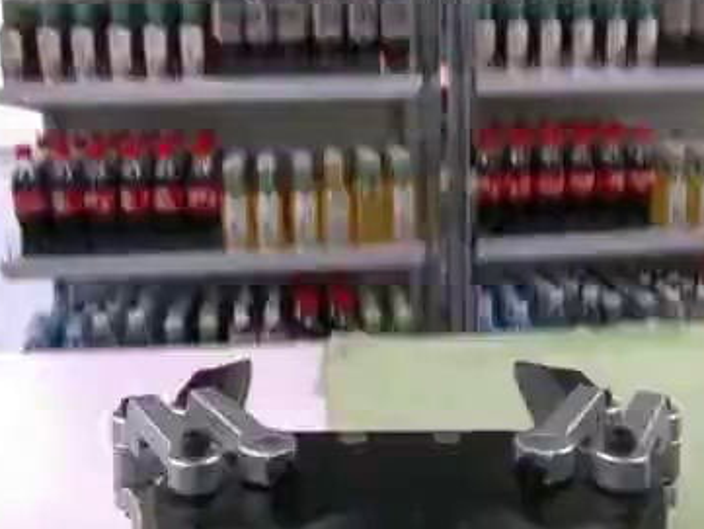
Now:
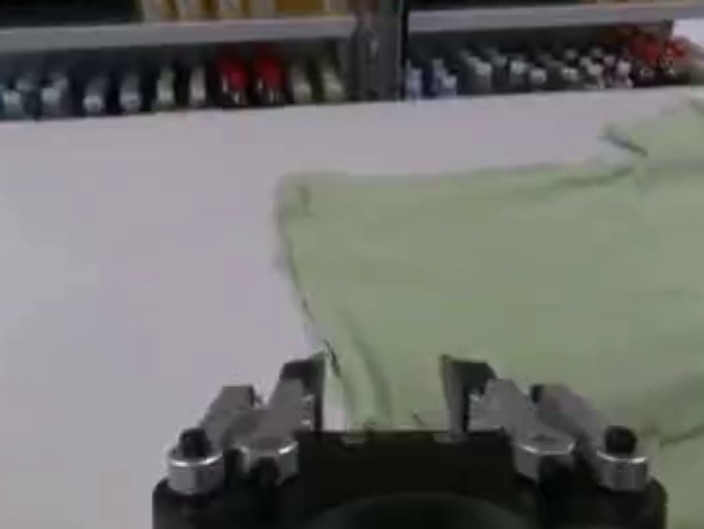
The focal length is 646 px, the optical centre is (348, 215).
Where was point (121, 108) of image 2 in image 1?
[199, 330]
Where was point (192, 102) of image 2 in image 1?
[265, 325]
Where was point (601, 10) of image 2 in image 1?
[671, 236]
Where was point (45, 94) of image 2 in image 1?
[131, 315]
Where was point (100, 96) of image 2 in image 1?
[180, 318]
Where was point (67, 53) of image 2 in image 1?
[155, 278]
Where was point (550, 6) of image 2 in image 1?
[619, 234]
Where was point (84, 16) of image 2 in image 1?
[175, 246]
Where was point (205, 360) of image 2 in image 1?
out of view
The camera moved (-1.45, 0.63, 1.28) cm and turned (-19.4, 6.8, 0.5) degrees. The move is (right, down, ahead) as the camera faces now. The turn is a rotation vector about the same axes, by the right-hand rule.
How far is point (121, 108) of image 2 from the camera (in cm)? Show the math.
Match in image 1: (199, 330)
Lens distortion: small
Without the rotation = (199, 330) rotated by (19.4, -6.8, -0.5) degrees = (116, 111)
Parallax in x = 116 - 121 = -5 px, too small to triangulate
Estimated depth: about 136.4 cm
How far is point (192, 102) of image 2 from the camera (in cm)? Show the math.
Match in image 1: (265, 325)
Lens distortion: small
Without the rotation = (265, 325) rotated by (19.4, -6.8, -0.5) degrees = (185, 105)
Parallax in x = 185 - 192 = -7 px, too small to triangulate
Estimated depth: about 134.6 cm
